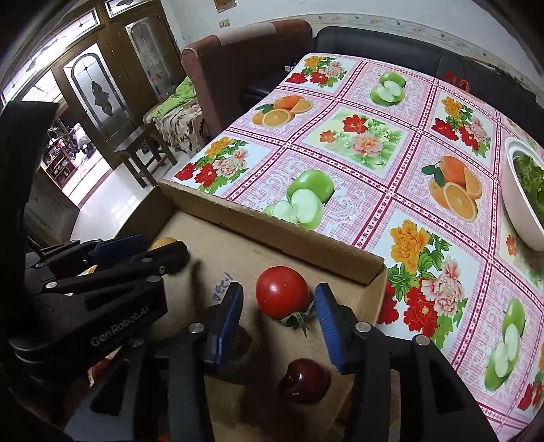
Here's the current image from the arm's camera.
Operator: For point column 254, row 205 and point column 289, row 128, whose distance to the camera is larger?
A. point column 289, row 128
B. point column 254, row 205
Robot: A
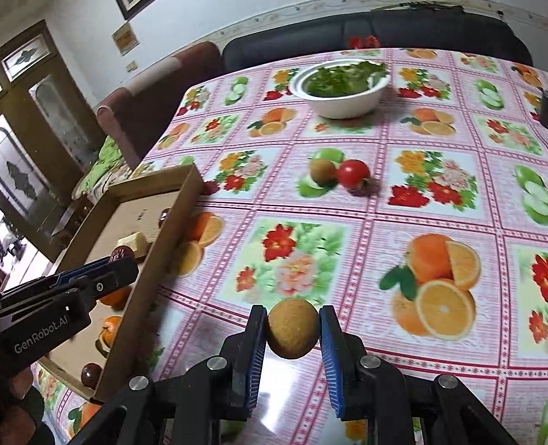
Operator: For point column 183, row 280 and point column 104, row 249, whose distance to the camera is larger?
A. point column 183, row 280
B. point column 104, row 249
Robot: B
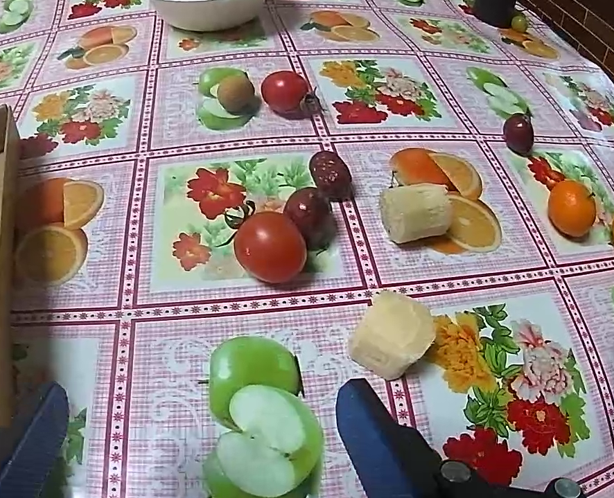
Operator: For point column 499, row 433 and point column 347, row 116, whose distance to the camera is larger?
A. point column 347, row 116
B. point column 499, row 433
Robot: A
